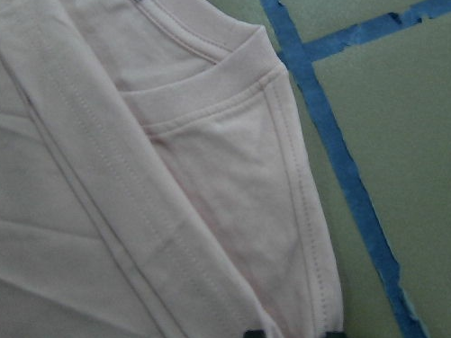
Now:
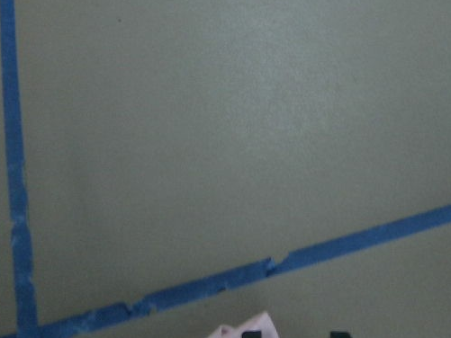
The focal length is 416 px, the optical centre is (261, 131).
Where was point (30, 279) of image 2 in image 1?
[279, 1]
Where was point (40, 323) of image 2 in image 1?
[304, 41]
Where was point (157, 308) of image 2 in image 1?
[430, 16]
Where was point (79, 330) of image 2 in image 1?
[350, 43]
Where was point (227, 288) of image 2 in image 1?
out of view
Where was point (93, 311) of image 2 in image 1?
[359, 24]
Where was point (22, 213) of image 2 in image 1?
out of view
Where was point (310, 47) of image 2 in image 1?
out of view
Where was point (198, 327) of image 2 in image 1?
out of view
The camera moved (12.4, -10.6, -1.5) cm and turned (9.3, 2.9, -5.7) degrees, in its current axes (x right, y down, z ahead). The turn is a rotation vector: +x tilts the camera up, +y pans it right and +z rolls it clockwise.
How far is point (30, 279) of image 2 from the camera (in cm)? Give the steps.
Same point in image 1: (279, 1)
Lens distortion: small
Without the rotation = (279, 1) rotated by (-9.3, -2.9, 5.7) degrees = (267, 73)
Disparity in x = 267 - 30 = 237 px
Pixels from centre = 267 - 261 = 6 px
Depth = (focal length · move right - pixels from centre · move ahead) / disparity = (416 · 12.4 - 6 · (-1.5)) / 237 = (5158.4 - (-9)) / 237 = 5167.4 / 237 = 21.8 cm
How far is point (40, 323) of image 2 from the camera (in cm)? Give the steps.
Same point in image 1: (304, 41)
Lens distortion: small
Without the rotation = (304, 41) rotated by (-9.3, -2.9, 5.7) degrees = (287, 114)
Disparity in x = 287 - 40 = 247 px
Pixels from centre = 287 - 261 = 26 px
Depth = (focal length · move right - pixels from centre · move ahead) / disparity = (416 · 12.4 - 26 · (-1.5)) / 247 = (5158.4 - (-39)) / 247 = 5197.4 / 247 = 21.0 cm
